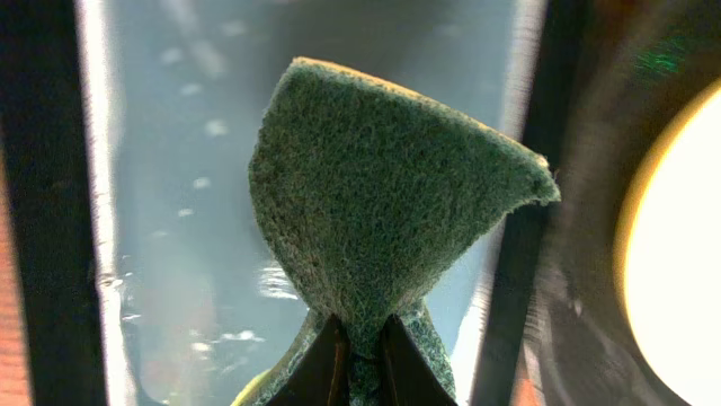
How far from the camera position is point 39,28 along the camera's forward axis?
0.406ft

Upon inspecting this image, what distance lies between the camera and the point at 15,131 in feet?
0.389

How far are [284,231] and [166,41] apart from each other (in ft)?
0.350

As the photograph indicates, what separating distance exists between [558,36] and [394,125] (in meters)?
0.100

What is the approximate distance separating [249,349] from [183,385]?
3.9 cm

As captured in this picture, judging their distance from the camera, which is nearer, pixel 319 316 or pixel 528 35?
pixel 319 316

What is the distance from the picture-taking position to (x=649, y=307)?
7.07 inches

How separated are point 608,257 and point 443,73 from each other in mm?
120

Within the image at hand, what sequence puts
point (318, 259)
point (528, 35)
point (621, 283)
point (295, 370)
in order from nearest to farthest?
point (295, 370) → point (318, 259) → point (528, 35) → point (621, 283)

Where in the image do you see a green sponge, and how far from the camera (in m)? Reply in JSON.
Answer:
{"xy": [383, 203], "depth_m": 0.081}

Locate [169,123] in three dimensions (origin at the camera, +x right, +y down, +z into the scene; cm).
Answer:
(-8.0, -3.3, 15.0)

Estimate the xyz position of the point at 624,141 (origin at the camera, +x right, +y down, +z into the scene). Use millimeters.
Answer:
(117, -28, 163)

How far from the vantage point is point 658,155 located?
16.3 centimetres

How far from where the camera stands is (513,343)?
0.155 meters

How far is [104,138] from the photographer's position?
0.150 meters

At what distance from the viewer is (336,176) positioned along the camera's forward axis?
0.082 metres

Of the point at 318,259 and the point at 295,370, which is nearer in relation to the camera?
the point at 295,370

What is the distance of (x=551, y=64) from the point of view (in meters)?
0.138
